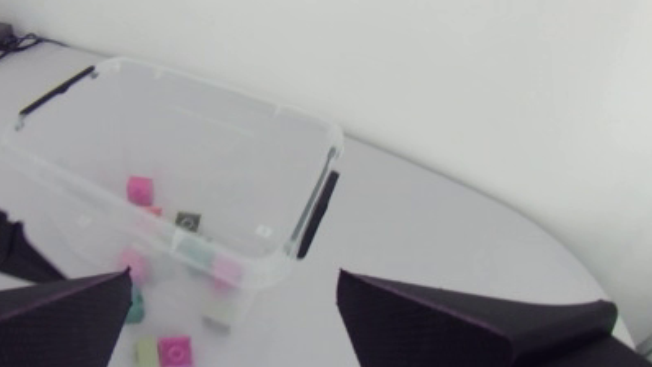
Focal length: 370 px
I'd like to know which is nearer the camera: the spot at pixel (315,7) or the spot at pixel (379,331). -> The spot at pixel (379,331).
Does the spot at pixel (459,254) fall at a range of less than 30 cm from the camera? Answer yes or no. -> No.
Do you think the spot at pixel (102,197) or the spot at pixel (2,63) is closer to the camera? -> The spot at pixel (102,197).
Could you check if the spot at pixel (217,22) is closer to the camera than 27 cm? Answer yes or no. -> No.
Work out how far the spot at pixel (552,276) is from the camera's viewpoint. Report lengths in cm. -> 54.0 cm.
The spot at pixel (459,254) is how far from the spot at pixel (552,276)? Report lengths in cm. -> 20.5 cm.
